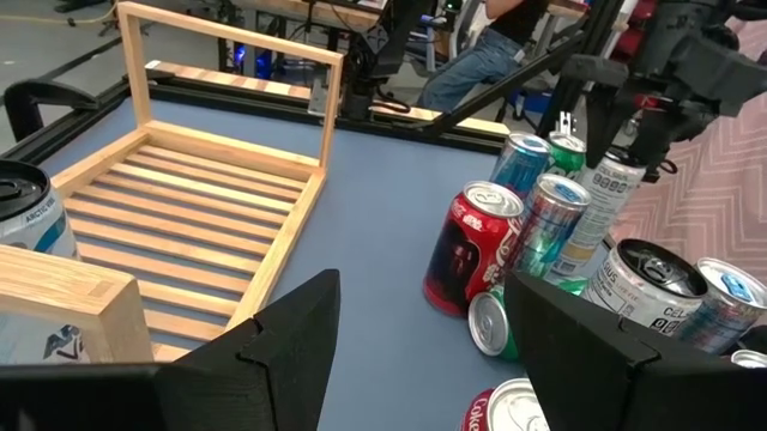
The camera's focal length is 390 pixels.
- Would choosing the red can located at (483,222) be an error if the request was for whichever of the red can located at (483,222) and the white can located at (608,181) is further right in the image?
- yes
- Is the gripper's left side, from the camera's view, the side facing the blue-tabbed can located at (520,165)?
- no
- Which way should the gripper move sideways to bump into the green can located at (566,163), right or left, from the camera's view?
- right
- Were the wrist camera rolled upside down about its lens axis, would the red can located at (483,222) show up to the left or right of the white can located at (608,181)?
- right
- To move the green can located at (566,163) closer to the middle of the picture, which way would it have to go, left or right?
- left
- As seen from the camera, a string stretched from the gripper to the blue-tabbed can located at (520,165) would run in which direction, right or left?
- right
